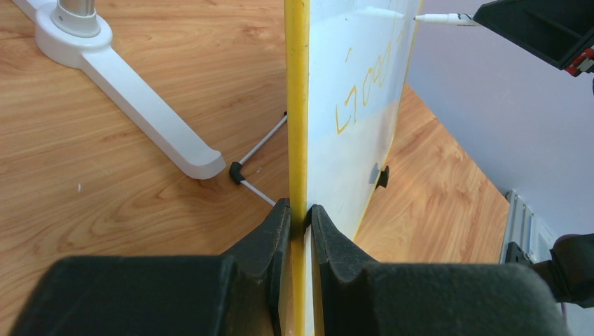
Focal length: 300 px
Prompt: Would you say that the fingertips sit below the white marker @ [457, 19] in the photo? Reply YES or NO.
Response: YES.

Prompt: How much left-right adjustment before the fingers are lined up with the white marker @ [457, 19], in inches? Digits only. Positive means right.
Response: 5.4

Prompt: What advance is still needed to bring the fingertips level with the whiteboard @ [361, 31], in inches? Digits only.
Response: 2.3

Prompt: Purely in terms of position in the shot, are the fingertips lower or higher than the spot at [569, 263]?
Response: Higher.

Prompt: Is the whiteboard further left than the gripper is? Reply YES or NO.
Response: NO.

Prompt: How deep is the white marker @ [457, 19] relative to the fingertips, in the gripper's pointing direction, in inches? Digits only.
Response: 8.0

